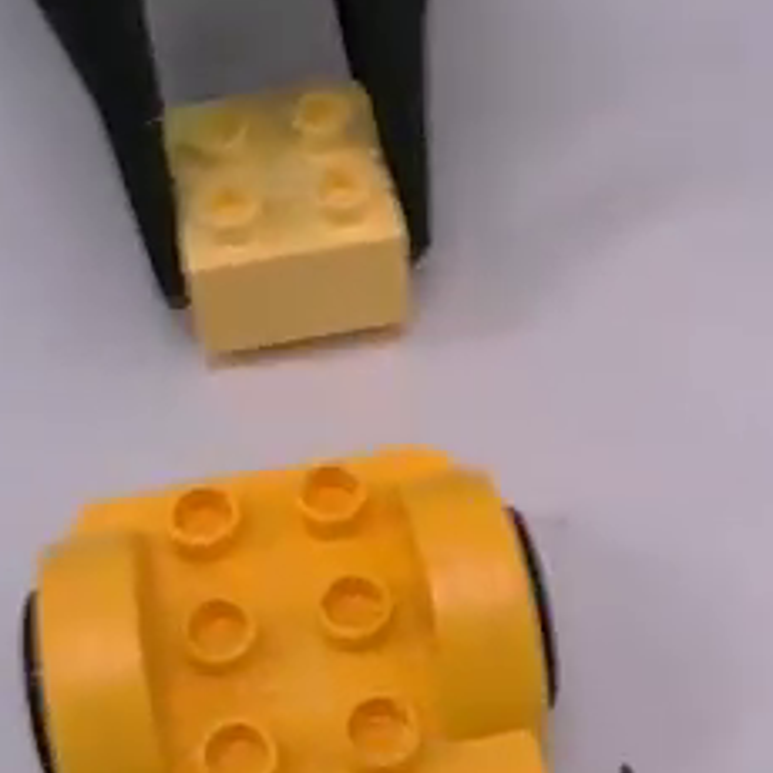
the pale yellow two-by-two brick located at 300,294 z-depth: 0.197 m
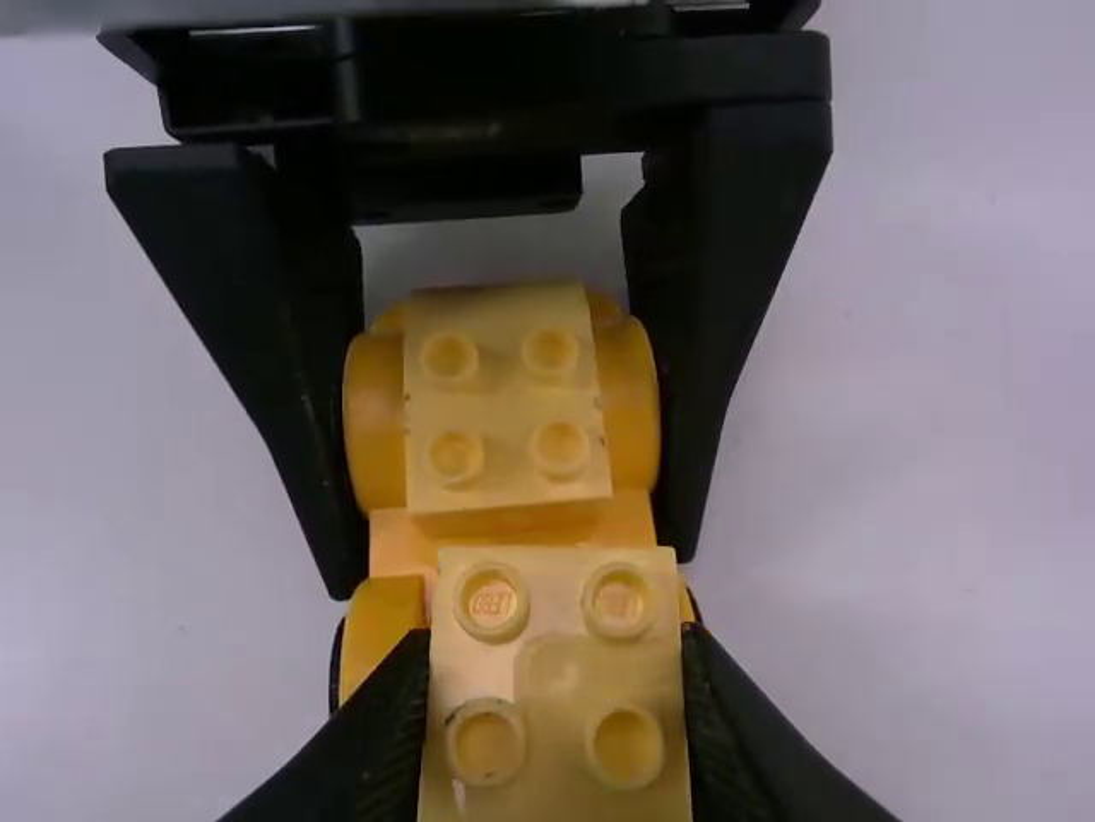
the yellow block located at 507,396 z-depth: 0.109 m
